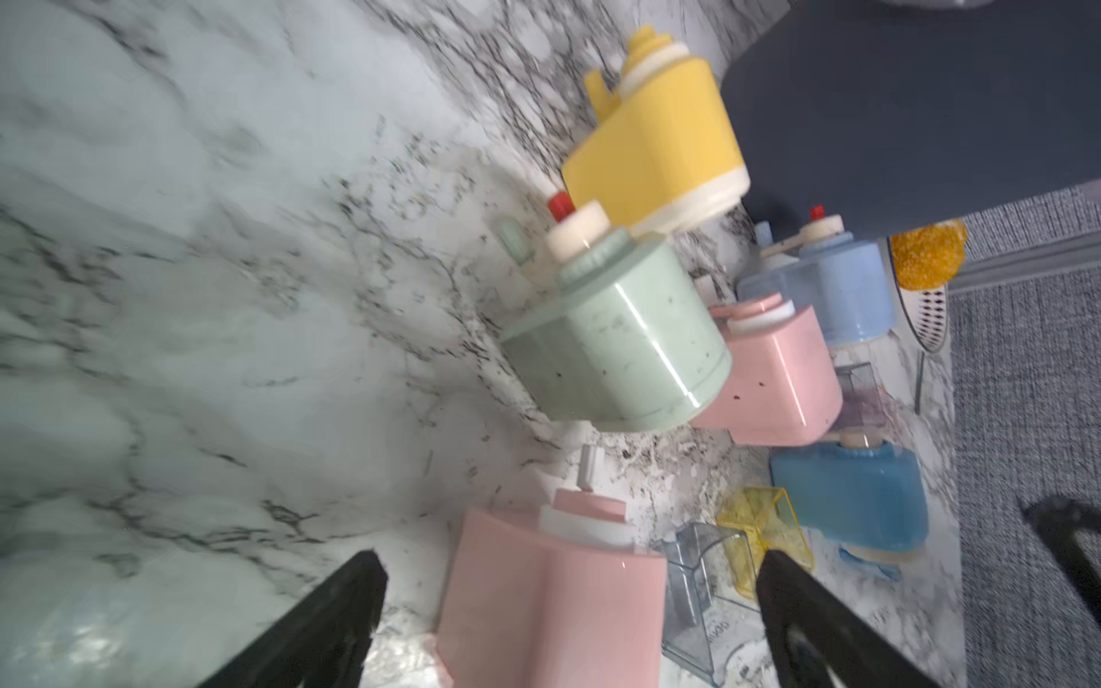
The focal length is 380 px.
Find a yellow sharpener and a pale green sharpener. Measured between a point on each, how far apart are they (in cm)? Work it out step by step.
Yellow sharpener: at (659, 163), depth ≈ 17.2 cm
Pale green sharpener: at (617, 354), depth ≈ 12.6 cm
Difference in the image plane ≈ 8.4 cm
Depth difference = 17.2 − 12.6 = 4.6 cm
Total distance = √(difference in the image plane² + depth difference²) = √(8.4² + 4.6²) = 9.6 cm
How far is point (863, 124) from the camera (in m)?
0.252
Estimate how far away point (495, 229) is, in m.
0.191
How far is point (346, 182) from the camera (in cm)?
15.5
